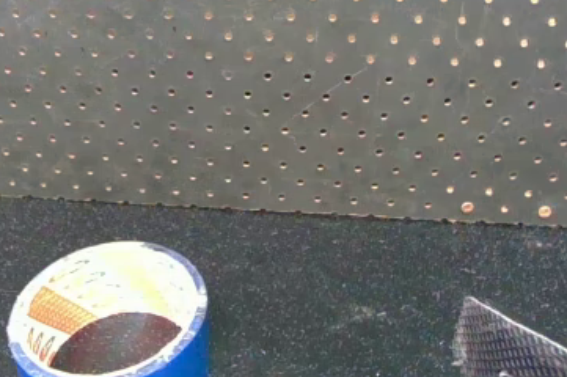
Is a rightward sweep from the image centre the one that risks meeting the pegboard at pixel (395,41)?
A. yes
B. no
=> A
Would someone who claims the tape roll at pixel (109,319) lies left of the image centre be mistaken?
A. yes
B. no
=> B
